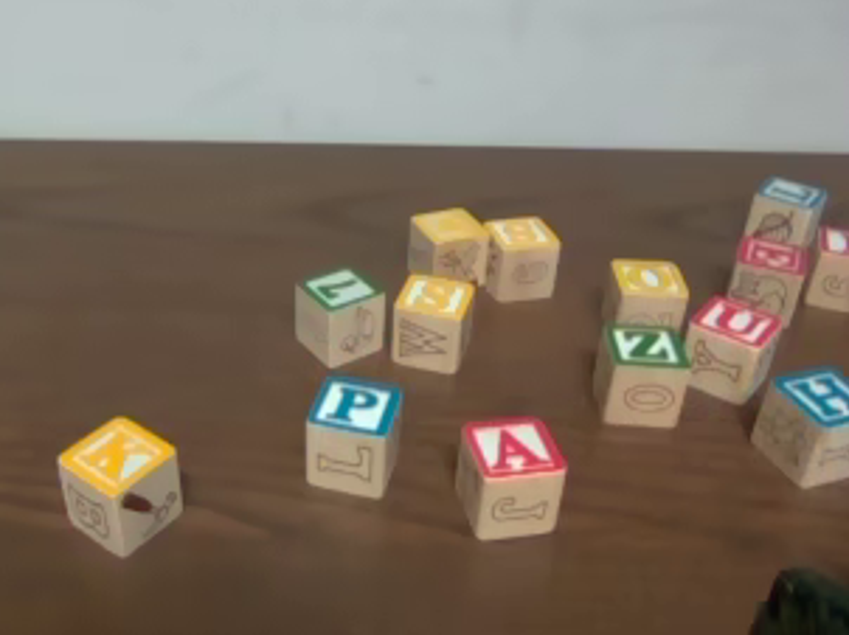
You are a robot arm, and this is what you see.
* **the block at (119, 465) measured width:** 4.6cm.
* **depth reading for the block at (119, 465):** 31.0cm.
